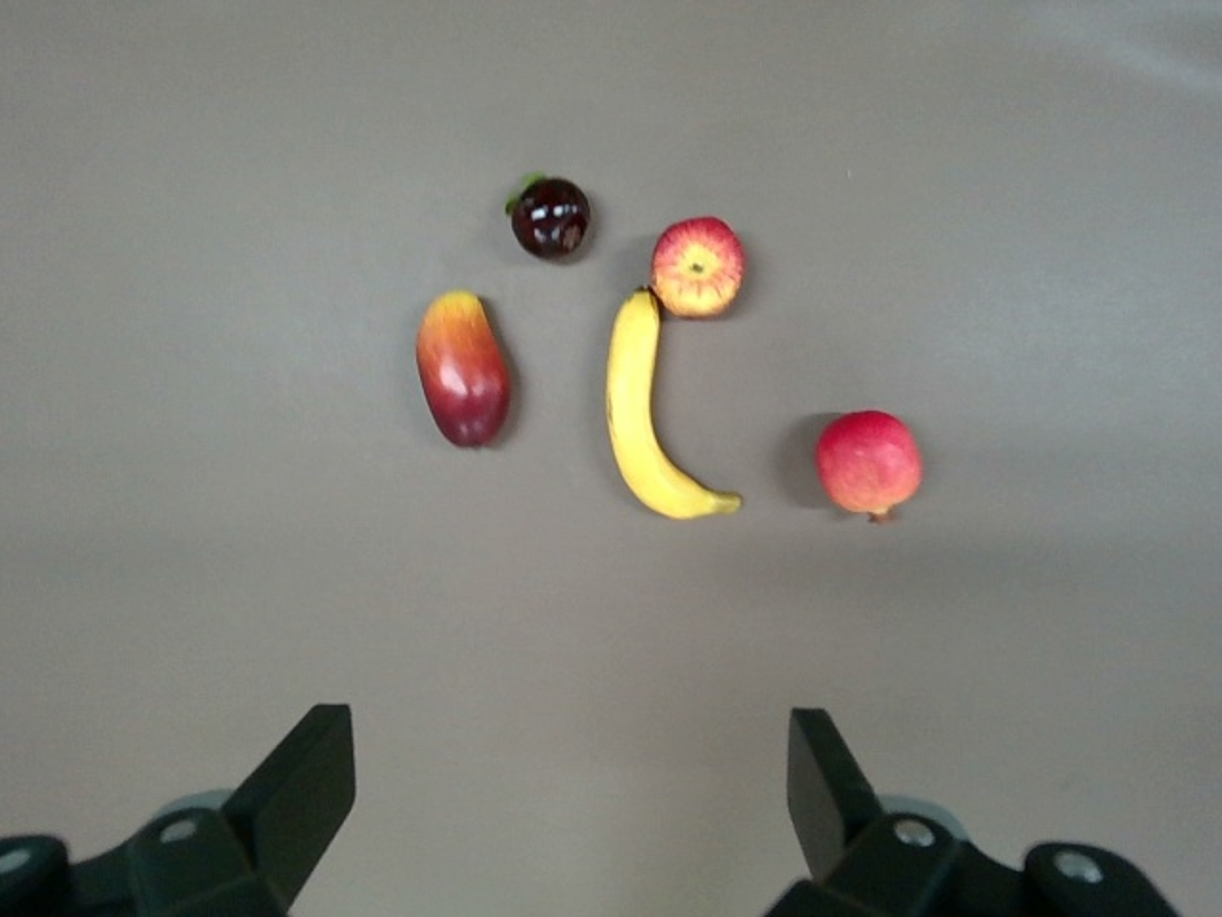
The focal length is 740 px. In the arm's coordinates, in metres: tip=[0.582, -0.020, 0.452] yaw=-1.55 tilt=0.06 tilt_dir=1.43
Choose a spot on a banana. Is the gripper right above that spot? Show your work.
Banana: pixel (659, 486)
Spot straight below the gripper: (636, 502)
Gap right in the picture: about 0.019 m
Gap up in the picture: about 0.014 m
Picture right, in the arm's axes = (cos(yaw), sin(yaw)) = (cos(-1.55), sin(-1.55)) = (0.021, -1.000)
Picture up, in the arm's axes = (-sin(yaw), cos(yaw)) = (1.000, 0.021)
Move = gap right * picture right + gap up * picture up = 0.019 * (0.021, -1.000) + 0.014 * (1.000, 0.021) = (0.014, -0.019) m
New position = tip + move = (0.582, -0.020) + (0.014, -0.019) = (0.596, -0.039) m
Distance to move = sqrt(0.014^2 + (-0.019)^2) = 0.024 m
Lined up (within 0.02 m)? 0.024 >= 0.02, so no
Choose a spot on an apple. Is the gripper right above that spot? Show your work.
Apple: pixel (697, 253)
Spot straight below the gripper: (636, 502)
Gap right in the picture: about 0.049 m
Gap up in the picture: about 0.185 m
Picture right, in the arm's axes = (cos(yaw), sin(yaw)) = (cos(-1.55), sin(-1.55)) = (0.021, -1.000)
Picture up, in the arm's axes = (-sin(yaw), cos(yaw)) = (1.000, 0.021)
Move = gap right * picture right + gap up * picture up = 0.049 * (0.021, -1.000) + 0.185 * (1.000, 0.021) = (0.186, -0.045) m
New position = tip + move = (0.582, -0.020) + (0.186, -0.045) = (0.768, -0.065) m
Distance to move = sqrt(0.186^2 + (-0.045)^2) = 0.191 m
Lined up (within 0.02 m)? 0.191 >= 0.02, so no
